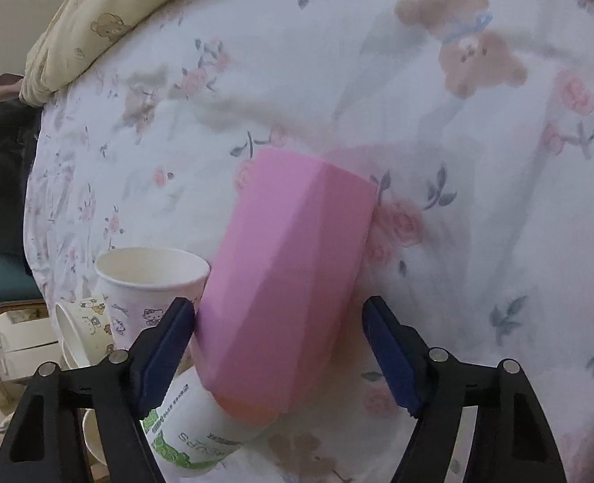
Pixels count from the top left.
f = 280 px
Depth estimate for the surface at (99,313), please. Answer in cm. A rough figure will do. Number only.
16
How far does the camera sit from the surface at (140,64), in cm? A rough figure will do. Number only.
19
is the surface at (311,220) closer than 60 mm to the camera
no
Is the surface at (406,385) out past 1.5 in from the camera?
yes
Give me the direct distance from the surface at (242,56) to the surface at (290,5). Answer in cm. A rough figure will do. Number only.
4
